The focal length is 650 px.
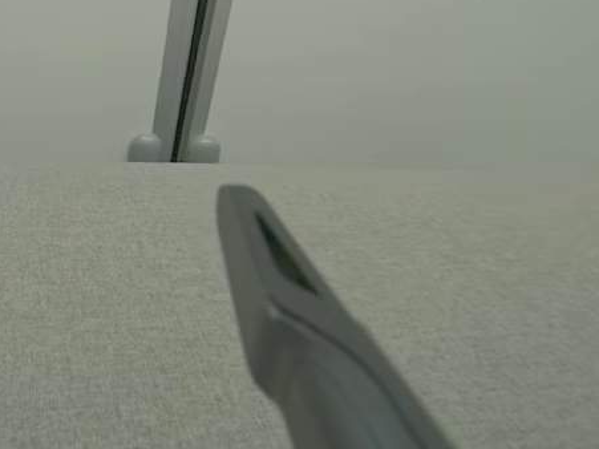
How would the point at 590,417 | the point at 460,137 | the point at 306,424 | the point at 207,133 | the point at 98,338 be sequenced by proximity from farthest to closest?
the point at 460,137 → the point at 207,133 → the point at 590,417 → the point at 98,338 → the point at 306,424

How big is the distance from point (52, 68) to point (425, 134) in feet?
1.59

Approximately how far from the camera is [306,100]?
808 mm

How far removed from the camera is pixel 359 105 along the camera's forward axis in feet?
2.76

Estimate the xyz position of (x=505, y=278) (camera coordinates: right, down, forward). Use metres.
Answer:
(0.105, 0.028, 0.396)

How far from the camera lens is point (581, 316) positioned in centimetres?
38.2

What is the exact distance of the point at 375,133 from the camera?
2.864 feet

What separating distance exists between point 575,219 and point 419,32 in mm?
381

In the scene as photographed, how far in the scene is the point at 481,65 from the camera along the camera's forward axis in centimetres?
87.5

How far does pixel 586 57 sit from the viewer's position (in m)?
0.93

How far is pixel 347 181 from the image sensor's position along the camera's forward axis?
1.574 ft

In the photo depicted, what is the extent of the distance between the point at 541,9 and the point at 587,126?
205mm

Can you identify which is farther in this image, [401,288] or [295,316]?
[401,288]

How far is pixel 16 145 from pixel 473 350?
1.805 ft

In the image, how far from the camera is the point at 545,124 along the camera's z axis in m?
0.97

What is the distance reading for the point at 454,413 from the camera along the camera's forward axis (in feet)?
0.95

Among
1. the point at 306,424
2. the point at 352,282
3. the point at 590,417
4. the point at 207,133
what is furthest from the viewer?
the point at 207,133

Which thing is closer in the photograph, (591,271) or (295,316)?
(295,316)

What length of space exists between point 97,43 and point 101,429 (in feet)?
1.75

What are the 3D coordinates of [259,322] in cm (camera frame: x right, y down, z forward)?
(-0.5, 1.3, 8.8)

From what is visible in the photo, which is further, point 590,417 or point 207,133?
point 207,133

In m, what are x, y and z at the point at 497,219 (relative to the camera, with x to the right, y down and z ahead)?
(0.122, -0.004, 0.471)

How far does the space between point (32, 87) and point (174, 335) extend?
0.49m
